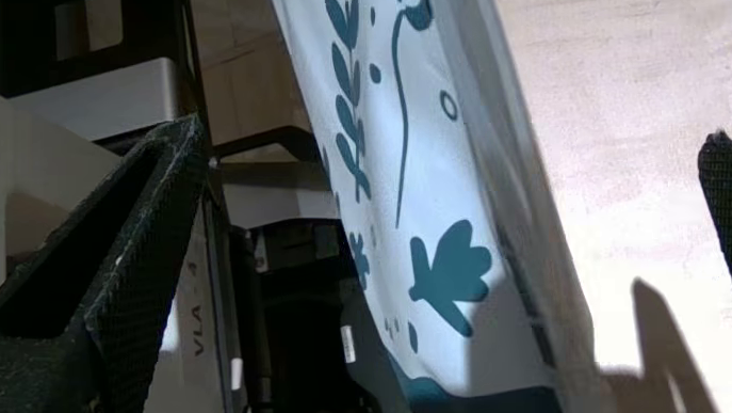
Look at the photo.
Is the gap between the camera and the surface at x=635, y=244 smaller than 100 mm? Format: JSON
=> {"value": false}
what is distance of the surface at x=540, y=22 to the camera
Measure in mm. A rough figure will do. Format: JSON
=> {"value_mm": 284}
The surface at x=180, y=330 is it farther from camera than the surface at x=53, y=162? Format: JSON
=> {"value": true}
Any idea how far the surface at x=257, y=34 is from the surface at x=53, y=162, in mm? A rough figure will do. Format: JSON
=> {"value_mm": 993}
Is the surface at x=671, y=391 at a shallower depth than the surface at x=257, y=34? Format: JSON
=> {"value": true}
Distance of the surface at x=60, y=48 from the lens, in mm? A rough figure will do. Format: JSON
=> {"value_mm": 539}
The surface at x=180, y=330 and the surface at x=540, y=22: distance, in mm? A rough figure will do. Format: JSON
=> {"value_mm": 276}
